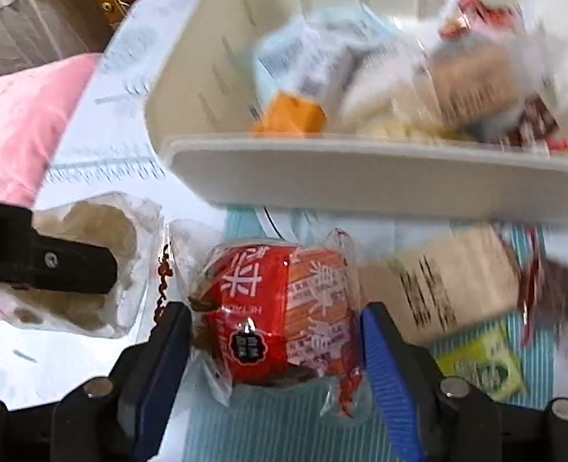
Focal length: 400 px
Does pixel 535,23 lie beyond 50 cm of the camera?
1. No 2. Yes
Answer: 1
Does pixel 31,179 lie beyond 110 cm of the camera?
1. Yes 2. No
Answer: 2
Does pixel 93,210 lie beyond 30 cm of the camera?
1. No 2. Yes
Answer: 1
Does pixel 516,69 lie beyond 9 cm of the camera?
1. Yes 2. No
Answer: 1
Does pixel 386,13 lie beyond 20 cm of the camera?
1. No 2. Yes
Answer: 2
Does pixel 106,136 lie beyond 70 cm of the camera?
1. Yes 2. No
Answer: 2
